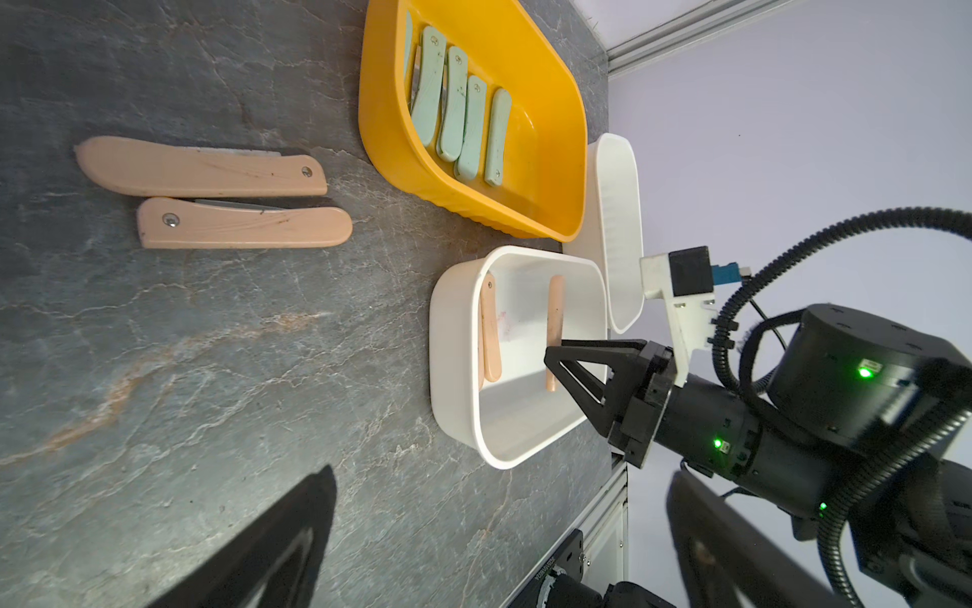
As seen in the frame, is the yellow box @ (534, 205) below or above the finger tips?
Above.

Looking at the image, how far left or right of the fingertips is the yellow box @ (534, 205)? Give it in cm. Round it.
Right by 5 cm.

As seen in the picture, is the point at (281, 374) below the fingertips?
No.

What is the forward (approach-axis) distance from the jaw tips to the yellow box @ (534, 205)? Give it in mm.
Roughly 336 mm.

